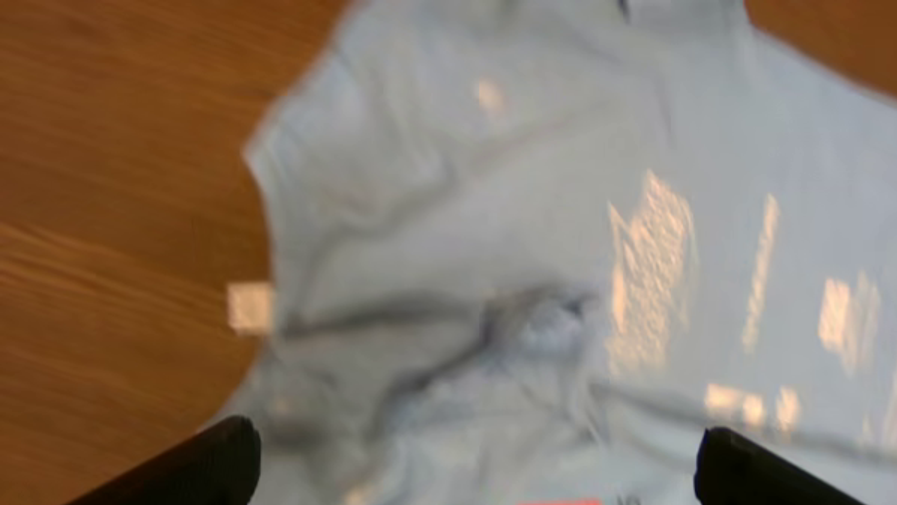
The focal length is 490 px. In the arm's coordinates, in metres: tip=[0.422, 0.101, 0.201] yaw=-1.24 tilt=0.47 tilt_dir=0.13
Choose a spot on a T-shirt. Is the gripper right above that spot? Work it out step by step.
T-shirt: pixel (614, 222)
Going straight down, the gripper lands at: (444, 325)
Gap right in the image ≈ 0.107 m
Gap up in the image ≈ 0.066 m
Image right, in the arm's axes = (cos(yaw), sin(yaw)) = (cos(-1.24), sin(-1.24)) = (0.325, -0.946)
Image up, in the arm's axes = (-sin(yaw), cos(yaw)) = (0.946, 0.325)
Move = gap right × image right + gap up × image up = 0.107 × (0.325, -0.946) + 0.066 × (0.946, 0.325) = (0.097, -0.080) m
Target = tip + move = (0.422, 0.101) + (0.097, -0.080) = (0.519, 0.021) m
Distance to move = √(0.097² + (-0.080)²) = 0.126 m
Lined up (within 0.02 m)? 0.126 ≥ 0.02, so no
